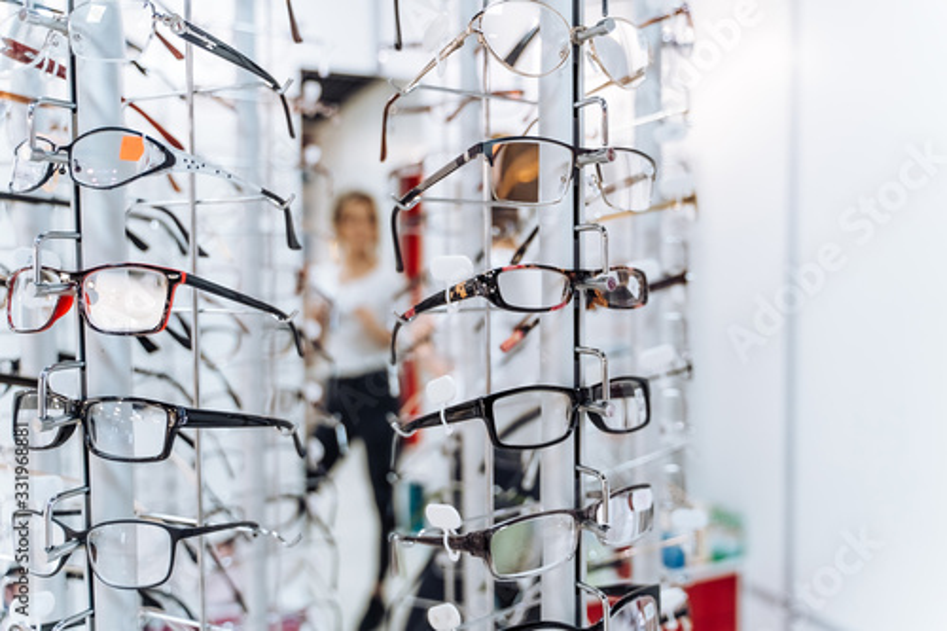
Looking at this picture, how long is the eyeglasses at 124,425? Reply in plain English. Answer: It's 19.0cm long.
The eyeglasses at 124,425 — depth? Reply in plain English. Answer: It's about 66.8cm away.
